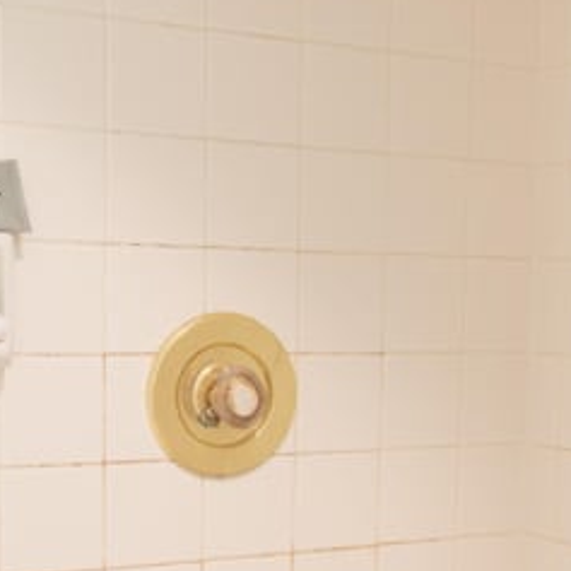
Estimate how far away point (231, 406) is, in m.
1.73
